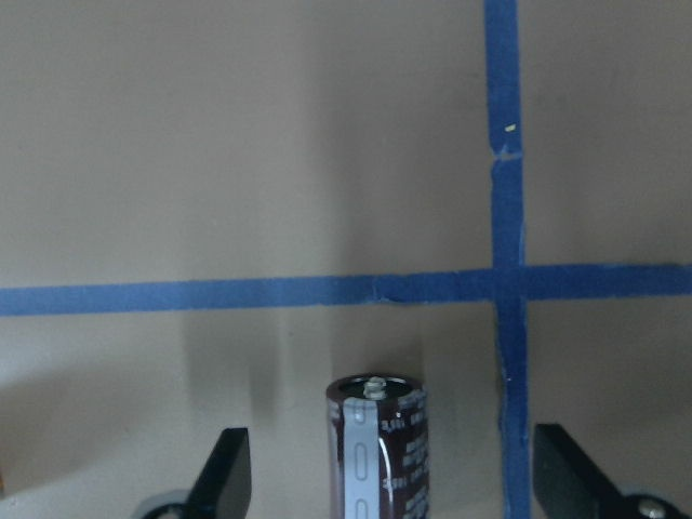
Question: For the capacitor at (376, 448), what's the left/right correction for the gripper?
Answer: Left: 0.5 centimetres.

